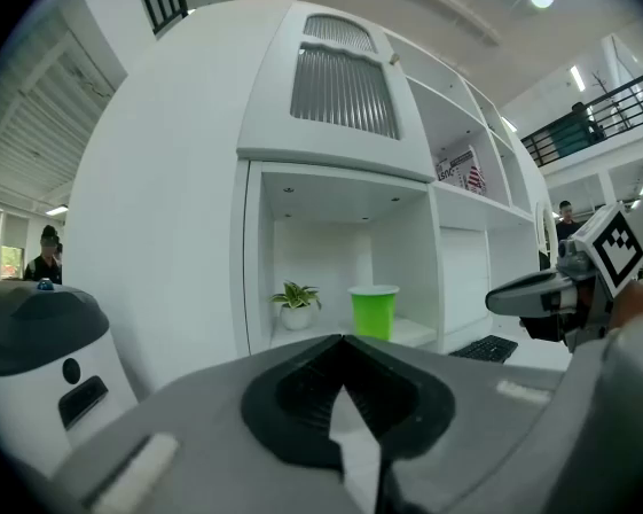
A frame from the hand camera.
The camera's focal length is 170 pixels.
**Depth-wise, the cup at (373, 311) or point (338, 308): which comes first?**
The cup at (373, 311)

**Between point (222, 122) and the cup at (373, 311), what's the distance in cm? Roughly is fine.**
75 centimeters

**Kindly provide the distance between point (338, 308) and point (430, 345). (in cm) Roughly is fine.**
29 centimeters

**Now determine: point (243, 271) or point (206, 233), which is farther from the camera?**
Point (206, 233)

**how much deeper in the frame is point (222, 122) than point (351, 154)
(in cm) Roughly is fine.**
29 centimeters

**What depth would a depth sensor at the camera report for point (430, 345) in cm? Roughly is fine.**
23 centimeters

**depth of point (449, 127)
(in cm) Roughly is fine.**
40 centimeters

